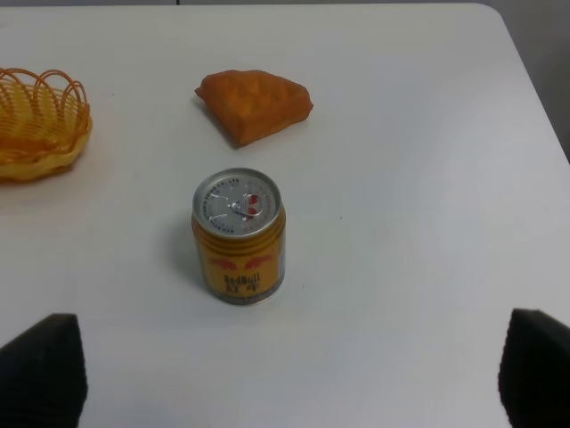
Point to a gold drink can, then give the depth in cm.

240,235, 35 cm

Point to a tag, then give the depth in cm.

I don't see any tag in this image.

